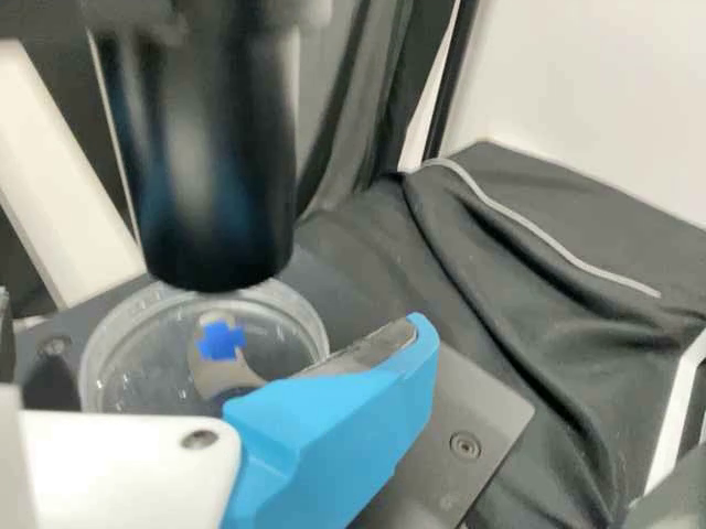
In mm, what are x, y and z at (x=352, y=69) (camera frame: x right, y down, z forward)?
(-9, -338, 839)

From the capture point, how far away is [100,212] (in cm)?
25.8

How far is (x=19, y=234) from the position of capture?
0.819 ft

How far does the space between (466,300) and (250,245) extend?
1.375 feet

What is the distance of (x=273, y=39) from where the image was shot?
10.7cm

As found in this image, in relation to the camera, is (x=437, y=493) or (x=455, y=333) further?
(x=455, y=333)

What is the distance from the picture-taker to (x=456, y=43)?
0.795 meters

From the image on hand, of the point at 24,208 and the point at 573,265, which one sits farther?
the point at 573,265

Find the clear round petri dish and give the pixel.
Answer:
(125, 369)

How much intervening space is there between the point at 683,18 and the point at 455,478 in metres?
0.659

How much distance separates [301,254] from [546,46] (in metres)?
0.616

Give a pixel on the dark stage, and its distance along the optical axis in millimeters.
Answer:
(484, 413), 198 millimeters

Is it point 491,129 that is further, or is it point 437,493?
point 491,129

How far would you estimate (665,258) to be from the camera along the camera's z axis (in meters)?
0.571

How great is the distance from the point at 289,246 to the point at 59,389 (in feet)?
0.396

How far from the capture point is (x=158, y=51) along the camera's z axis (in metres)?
0.099

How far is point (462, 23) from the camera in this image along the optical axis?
773mm

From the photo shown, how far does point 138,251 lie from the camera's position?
267mm

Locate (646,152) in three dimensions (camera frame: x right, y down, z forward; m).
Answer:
(0.393, -0.152, 0.661)
